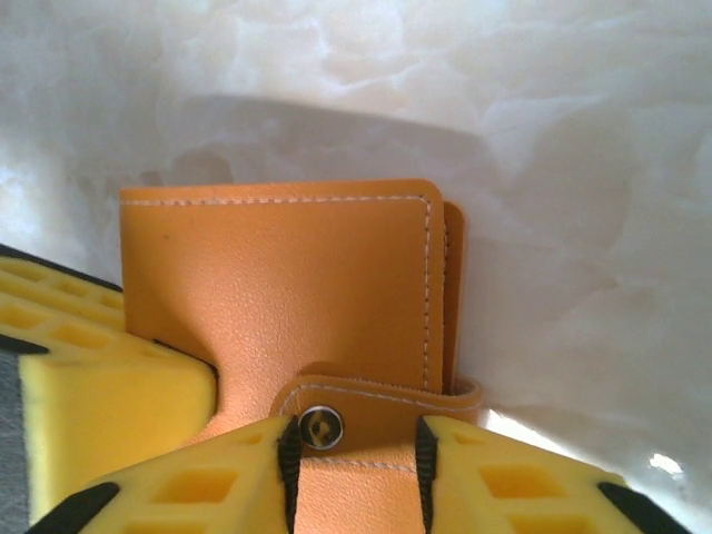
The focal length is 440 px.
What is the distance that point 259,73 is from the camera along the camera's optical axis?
0.11 metres

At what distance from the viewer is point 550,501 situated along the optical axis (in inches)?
2.32

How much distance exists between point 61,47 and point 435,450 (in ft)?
0.56

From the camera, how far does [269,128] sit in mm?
114

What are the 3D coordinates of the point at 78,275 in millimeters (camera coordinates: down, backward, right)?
(1, -125, -80)

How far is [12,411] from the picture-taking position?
0.246 feet

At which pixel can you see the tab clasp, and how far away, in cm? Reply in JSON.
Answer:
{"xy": [378, 406], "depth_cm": 9.2}

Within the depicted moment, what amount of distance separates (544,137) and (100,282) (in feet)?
0.40

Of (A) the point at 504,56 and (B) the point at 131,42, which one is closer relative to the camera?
(A) the point at 504,56

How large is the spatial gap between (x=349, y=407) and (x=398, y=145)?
0.06m

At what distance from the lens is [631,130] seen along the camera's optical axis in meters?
0.08

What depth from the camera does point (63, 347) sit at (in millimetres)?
83

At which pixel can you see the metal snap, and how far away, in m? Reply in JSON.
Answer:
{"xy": [320, 426], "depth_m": 0.095}

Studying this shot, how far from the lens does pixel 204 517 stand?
56 mm

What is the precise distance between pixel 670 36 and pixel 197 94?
11.1cm

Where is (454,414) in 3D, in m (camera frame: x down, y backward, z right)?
(0.029, -0.090, 0.020)

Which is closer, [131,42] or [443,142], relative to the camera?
[443,142]

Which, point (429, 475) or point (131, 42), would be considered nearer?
point (429, 475)

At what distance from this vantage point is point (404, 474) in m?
0.09
